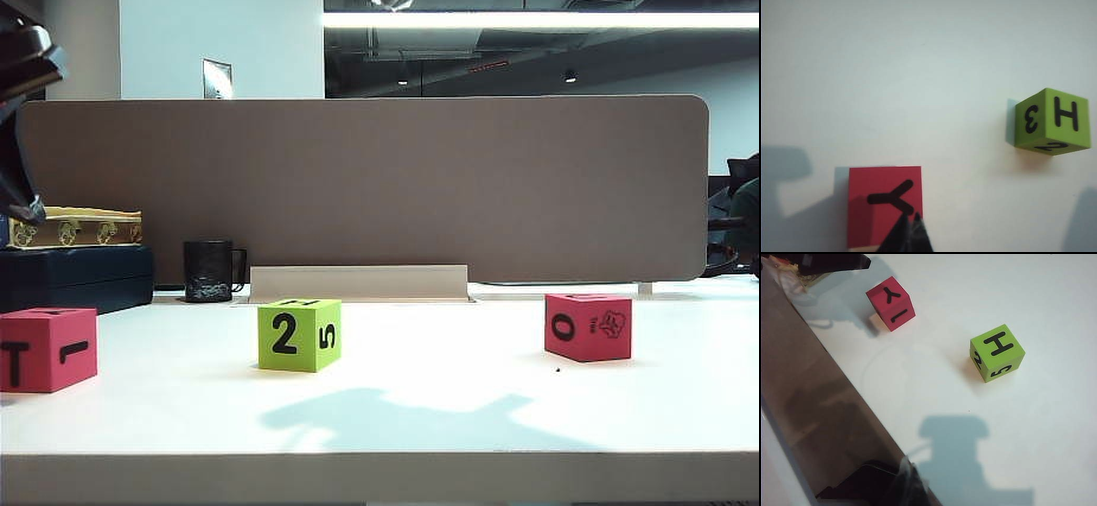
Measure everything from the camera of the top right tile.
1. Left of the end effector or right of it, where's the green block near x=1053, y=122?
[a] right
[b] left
a
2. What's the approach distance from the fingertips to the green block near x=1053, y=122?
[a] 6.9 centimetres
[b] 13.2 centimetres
b
